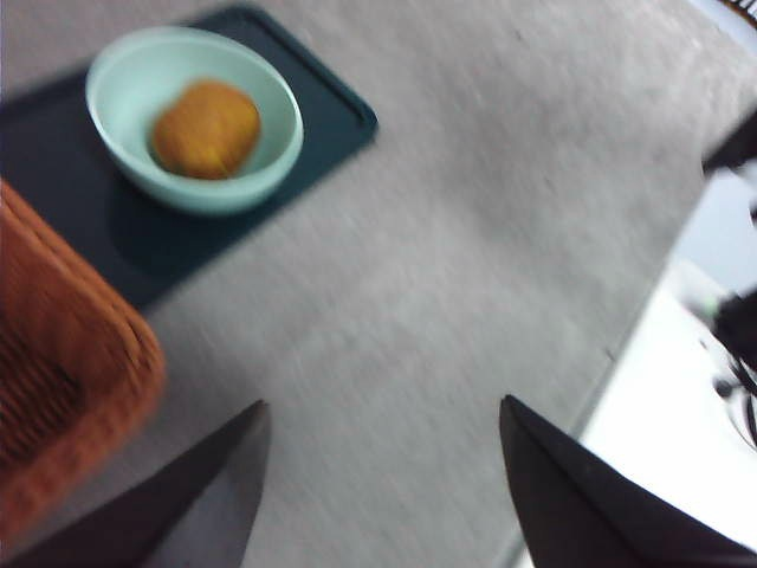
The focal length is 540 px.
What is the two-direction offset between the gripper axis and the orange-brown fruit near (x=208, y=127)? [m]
0.112 to the left, then 0.046 up
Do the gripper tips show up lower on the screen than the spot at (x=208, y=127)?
yes
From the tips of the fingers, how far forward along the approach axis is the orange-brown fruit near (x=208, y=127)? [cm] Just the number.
24.2
